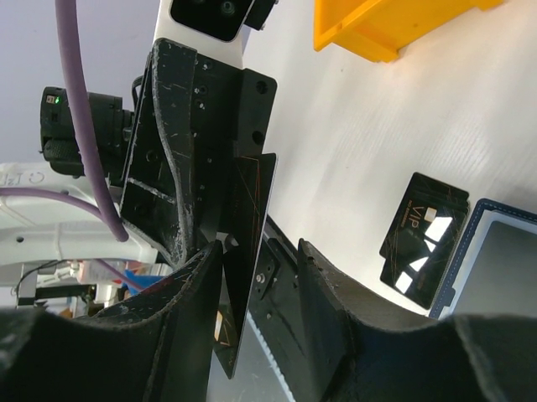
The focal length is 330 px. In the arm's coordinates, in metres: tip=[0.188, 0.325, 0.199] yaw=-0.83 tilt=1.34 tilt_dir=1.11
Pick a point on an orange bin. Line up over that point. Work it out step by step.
Orange bin: pixel (372, 28)
Going straight down, the gripper lands at: (260, 248)
Error right in the picture ≈ -0.019 m (measured in the arm's xy plane; from this camera angle, the point appears right of the landing spot)
Error up in the picture ≈ 0.202 m
Picture right, in the arm's axes = (cos(yaw), sin(yaw)) = (cos(-0.83), sin(-0.83)) = (0.675, -0.738)
Picture up, in the arm's axes = (-sin(yaw), cos(yaw)) = (0.738, 0.675)
Move = error right × picture right + error up × picture up = -0.019 × (0.675, -0.738) + 0.202 × (0.738, 0.675) = (0.136, 0.150) m
New position = tip + move = (0.188, 0.325) + (0.136, 0.150) = (0.324, 0.475) m
Length of the move = √(0.136² + 0.150²) = 0.202 m
Lined up before the move (within 0.02 m)? 0.202 ≥ 0.02, so no
